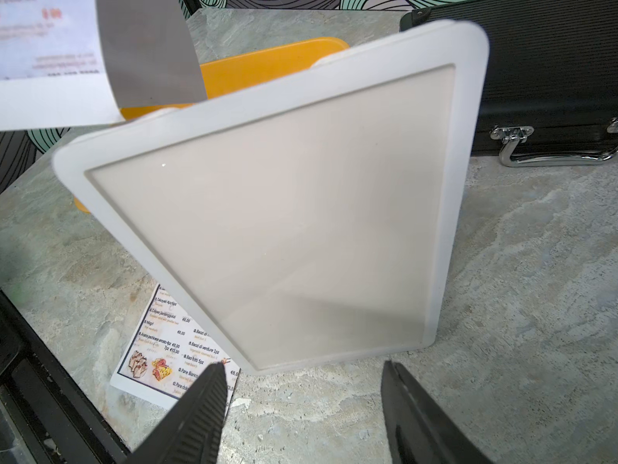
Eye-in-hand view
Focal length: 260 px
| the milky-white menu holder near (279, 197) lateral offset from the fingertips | left 0.9 cm |
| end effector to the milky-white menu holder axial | 4.9 cm |
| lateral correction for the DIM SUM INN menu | left 13.2 cm |
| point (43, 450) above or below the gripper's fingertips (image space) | below |
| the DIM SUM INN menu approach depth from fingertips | 12.7 cm |
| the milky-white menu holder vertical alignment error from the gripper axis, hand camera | up 4.8 cm |
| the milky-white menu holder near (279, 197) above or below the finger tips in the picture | above |
